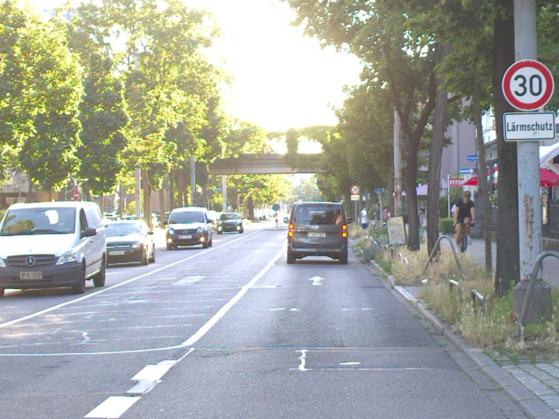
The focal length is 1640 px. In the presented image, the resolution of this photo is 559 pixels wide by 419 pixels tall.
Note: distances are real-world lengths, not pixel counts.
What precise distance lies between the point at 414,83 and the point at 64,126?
596 inches

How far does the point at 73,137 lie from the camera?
5775 centimetres

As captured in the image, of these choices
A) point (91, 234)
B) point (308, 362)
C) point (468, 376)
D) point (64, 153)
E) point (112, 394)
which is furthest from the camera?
point (64, 153)

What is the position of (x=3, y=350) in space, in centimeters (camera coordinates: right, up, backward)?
(-304, -154, -1817)

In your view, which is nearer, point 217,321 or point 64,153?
point 217,321

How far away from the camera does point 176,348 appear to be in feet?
59.6

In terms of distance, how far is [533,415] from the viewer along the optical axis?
39.7 ft

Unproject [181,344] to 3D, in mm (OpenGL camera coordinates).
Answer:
(-1111, -1524, -18598)

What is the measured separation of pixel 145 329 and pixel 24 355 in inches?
157

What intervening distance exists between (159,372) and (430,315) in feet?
28.8

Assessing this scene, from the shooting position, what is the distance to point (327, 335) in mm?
19981

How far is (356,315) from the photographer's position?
931 inches

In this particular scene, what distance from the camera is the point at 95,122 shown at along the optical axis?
58.5m

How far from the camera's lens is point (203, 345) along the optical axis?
18.8 metres

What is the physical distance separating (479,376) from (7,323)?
10.2m

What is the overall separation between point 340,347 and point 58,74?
104 ft

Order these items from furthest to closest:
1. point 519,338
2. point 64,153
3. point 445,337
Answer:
point 64,153 → point 445,337 → point 519,338

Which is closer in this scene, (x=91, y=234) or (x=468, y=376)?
(x=468, y=376)

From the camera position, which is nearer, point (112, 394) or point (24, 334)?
point (112, 394)

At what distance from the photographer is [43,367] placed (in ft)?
52.9

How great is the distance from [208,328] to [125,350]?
355 cm

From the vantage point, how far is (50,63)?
4904 cm

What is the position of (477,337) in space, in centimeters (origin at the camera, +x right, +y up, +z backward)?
(226, -145, -1873)
